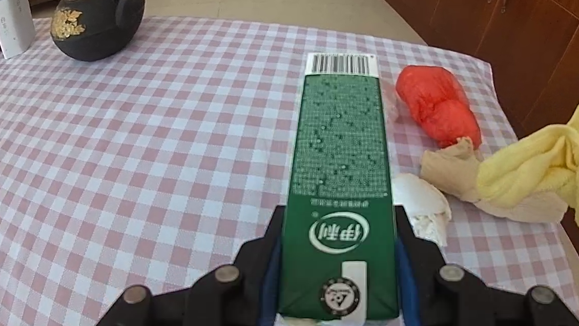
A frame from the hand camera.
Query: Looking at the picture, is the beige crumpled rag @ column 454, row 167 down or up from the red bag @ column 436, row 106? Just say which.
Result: down
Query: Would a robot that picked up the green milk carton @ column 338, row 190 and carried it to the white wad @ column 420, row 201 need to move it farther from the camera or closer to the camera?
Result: farther
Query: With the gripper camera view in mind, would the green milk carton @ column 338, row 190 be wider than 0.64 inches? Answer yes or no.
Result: yes
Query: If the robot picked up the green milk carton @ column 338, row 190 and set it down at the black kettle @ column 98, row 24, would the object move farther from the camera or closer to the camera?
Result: farther
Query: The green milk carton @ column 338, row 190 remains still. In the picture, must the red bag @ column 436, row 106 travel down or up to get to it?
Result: down
